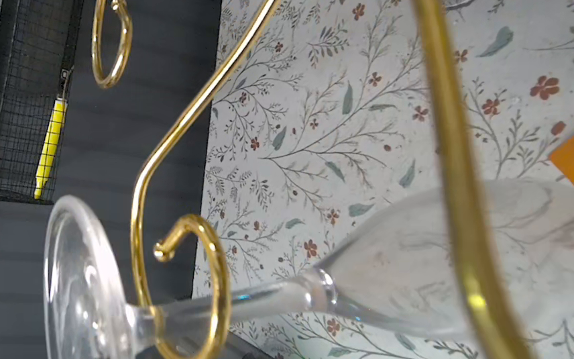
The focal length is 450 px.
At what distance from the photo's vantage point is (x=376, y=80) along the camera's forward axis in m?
0.508

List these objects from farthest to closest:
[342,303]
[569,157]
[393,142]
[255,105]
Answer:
1. [255,105]
2. [393,142]
3. [569,157]
4. [342,303]

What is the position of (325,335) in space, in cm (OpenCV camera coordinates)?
(3.1, 14.9, 52.8)

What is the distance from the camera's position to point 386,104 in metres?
0.498

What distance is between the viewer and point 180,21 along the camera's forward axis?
29.83 inches

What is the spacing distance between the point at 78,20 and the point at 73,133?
0.648 ft

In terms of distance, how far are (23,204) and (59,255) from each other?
1.907 feet

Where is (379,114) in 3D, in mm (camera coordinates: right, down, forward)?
(83, -63, 503)

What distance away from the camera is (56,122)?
490 mm

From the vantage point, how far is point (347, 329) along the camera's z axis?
0.508 m

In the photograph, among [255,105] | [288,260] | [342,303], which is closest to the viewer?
[342,303]

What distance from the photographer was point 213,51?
805 millimetres

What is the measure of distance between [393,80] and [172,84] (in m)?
0.392

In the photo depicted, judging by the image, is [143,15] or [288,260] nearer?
[288,260]

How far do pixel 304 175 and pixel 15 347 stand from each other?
1.555ft

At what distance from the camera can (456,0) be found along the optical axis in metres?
0.452

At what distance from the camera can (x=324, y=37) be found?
0.566 m

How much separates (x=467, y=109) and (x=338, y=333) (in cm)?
23.4

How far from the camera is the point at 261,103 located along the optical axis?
2.113 feet

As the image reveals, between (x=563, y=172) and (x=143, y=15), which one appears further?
(x=143, y=15)

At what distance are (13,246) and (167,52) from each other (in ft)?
1.286

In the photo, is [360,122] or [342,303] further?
[360,122]

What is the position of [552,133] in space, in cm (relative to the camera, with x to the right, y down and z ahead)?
(17.3, -3.4, 39.6)
